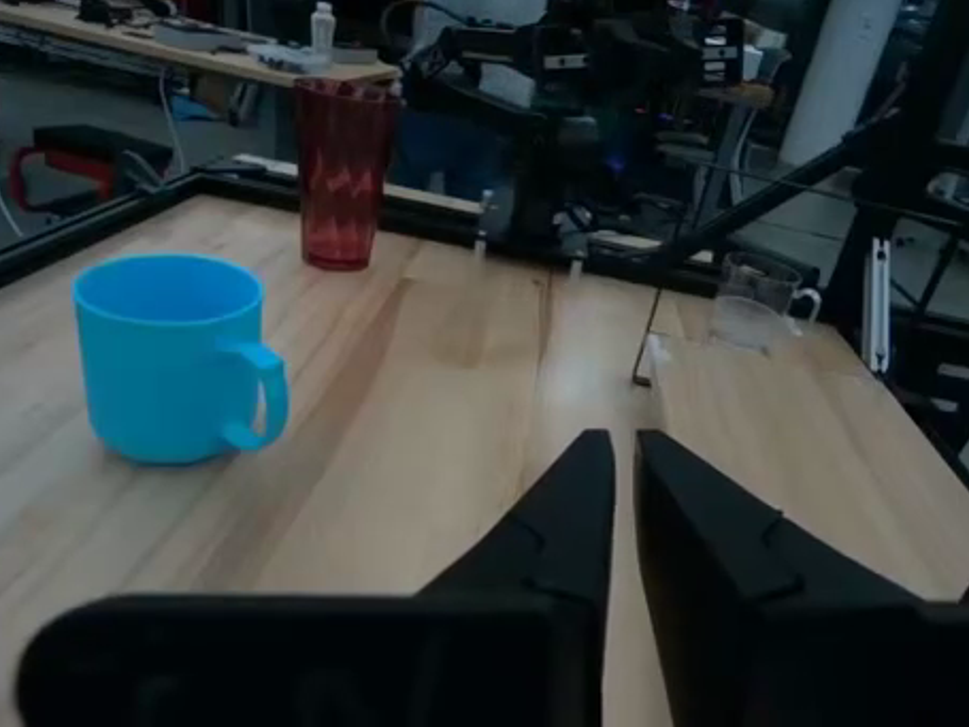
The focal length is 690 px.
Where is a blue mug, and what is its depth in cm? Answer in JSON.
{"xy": [177, 361], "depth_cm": 33.5}
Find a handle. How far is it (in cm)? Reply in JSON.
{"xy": [269, 365], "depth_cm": 34.6}
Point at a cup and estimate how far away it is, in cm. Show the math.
Pixel: (343, 111)
Opposite edges: (346, 84), (346, 269)
Size in pixels = 269 − 84 = 185 px
Actual size ≈ 16.3 cm
Distance = focal length × actual size / size in pixels = 690 × 16.3 / 185 = 60.8 cm
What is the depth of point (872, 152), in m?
0.757
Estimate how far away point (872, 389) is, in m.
0.530
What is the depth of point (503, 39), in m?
0.675
